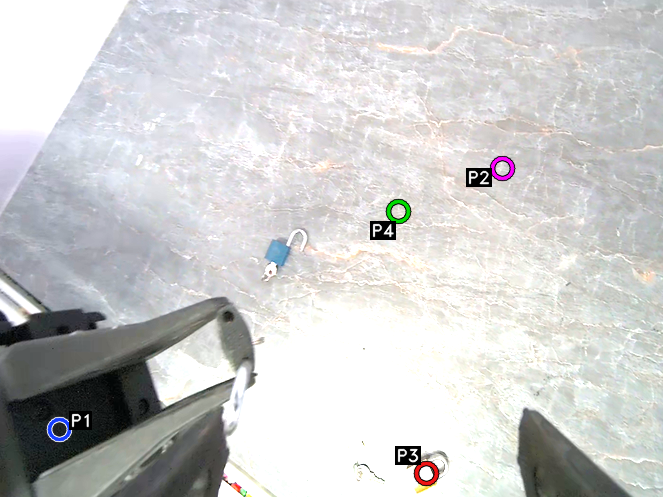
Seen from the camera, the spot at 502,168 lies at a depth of 0.355 m.
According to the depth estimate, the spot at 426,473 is 0.327 m from the camera.
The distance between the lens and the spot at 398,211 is 0.382 m.
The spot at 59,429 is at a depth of 0.154 m.
